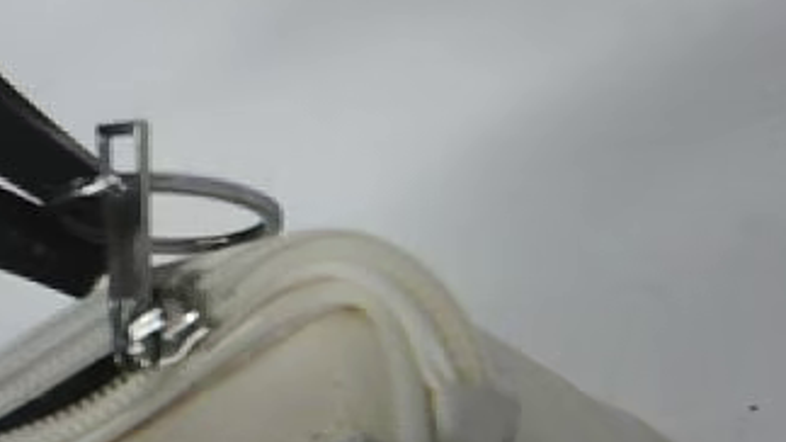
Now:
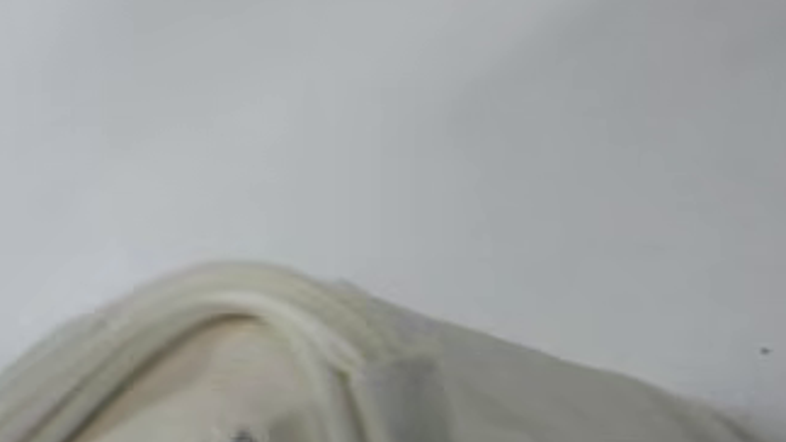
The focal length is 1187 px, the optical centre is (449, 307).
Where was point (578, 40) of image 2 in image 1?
[634, 82]
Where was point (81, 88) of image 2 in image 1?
[110, 42]
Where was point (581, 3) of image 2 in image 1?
[642, 47]
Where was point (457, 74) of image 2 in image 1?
[505, 95]
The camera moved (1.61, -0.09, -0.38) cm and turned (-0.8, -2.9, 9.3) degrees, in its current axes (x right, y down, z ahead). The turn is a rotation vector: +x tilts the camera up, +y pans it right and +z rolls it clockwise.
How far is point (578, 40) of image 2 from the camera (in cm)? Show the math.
Same point in image 1: (634, 82)
Lens distortion: small
Corrected for the turn = (634, 82) rotated by (0.8, 2.9, -9.3) degrees = (656, 31)
Disparity in x = 656 − 578 = 78 px
Pixels from centre = 656 − 449 = 207 px
Depth = (focal length × move right − pixels from centre × move ahead) ÷ disparity = (1187 × 1.61 − 207 × (-0.38)) ÷ 78 = (1911.07 − (-78.66)) ÷ 78 = 1989.73 ÷ 78 = 25.5 cm
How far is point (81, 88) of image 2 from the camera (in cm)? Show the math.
Same point in image 1: (110, 42)
Lens distortion: small
Corrected for the turn = (110, 42) rotated by (0.8, 2.9, -9.3) degrees = (134, 81)
Disparity in x = 134 − 81 = 53 px
Pixels from centre = 134 − 449 = -315 px
Depth = (focal length × move right − pixels from centre × move ahead) ÷ disparity = (1187 × 1.61 − (-315) × (-0.38)) ÷ 53 = (1911.07 − 119.7) ÷ 53 = 1791.37 ÷ 53 = 33.8 cm
